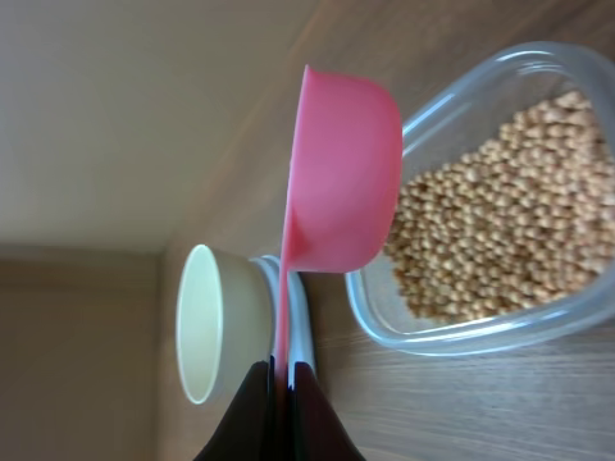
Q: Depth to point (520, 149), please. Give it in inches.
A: 8.1
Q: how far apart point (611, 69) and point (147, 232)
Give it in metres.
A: 1.052
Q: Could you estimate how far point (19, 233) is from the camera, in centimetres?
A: 97.8
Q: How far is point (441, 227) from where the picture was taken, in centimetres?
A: 24.3
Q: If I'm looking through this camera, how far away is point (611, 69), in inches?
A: 5.9
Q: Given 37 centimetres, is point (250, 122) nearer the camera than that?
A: No
